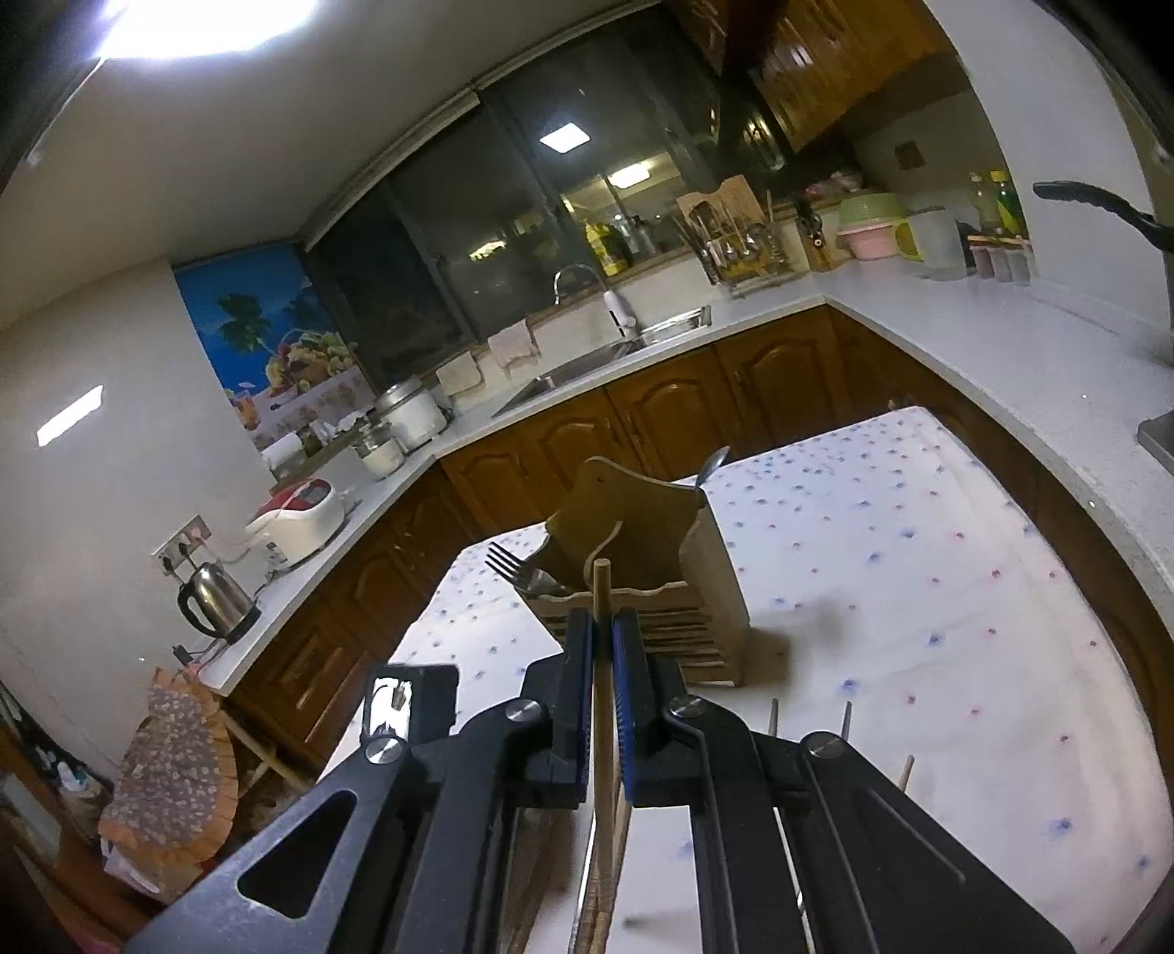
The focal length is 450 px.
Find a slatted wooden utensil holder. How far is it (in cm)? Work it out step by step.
Pixel: (658, 534)
Edge pixels: (547, 539), (744, 600)
Size in the image = √((744 - 547)² + (600 - 539)²) = 206 px
Actual size ≈ 16.4 cm
Depth = focal length × actual size / size in the image = 450 × 16.4 / 206 = 35.8 cm
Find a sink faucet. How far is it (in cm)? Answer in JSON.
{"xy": [613, 303], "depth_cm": 154.1}
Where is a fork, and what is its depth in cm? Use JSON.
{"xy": [515, 571], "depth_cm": 33.3}
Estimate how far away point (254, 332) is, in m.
1.547
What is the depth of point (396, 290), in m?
1.961
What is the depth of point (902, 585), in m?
0.298
